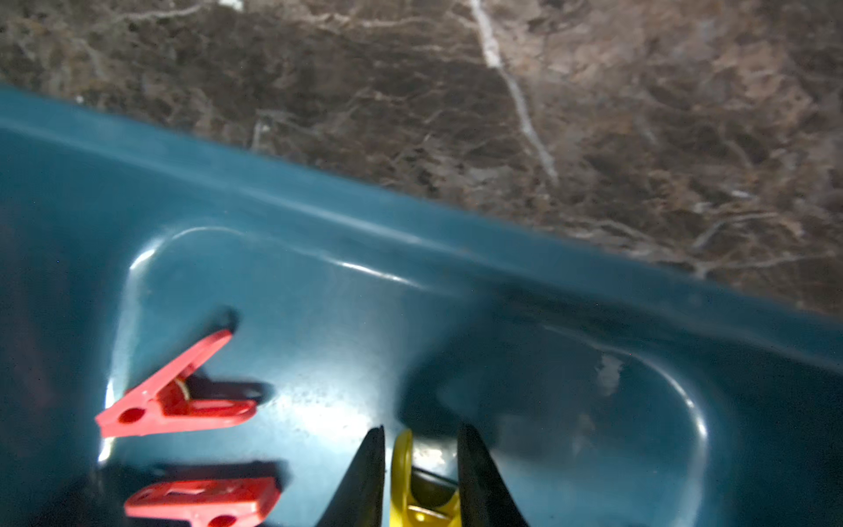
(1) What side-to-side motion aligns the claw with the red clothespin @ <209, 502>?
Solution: About 3.0 in to the left.
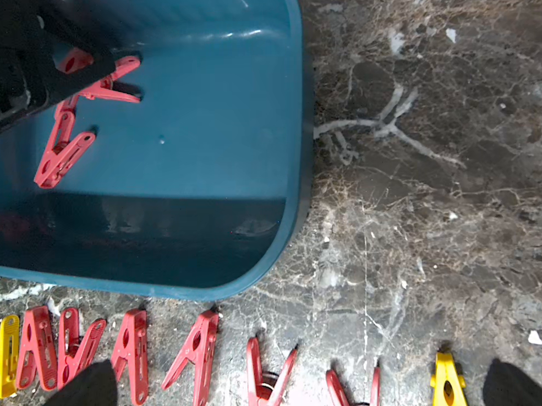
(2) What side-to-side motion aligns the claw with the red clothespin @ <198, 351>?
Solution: About 2.5 in to the left.
